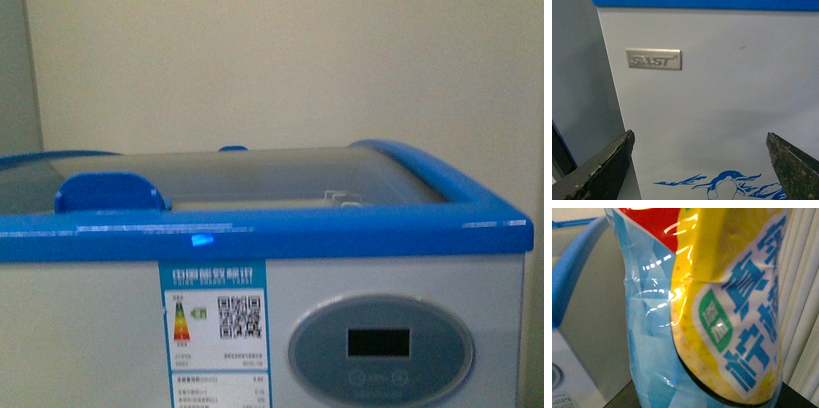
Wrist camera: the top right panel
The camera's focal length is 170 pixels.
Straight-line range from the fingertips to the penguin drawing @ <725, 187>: 264 mm.
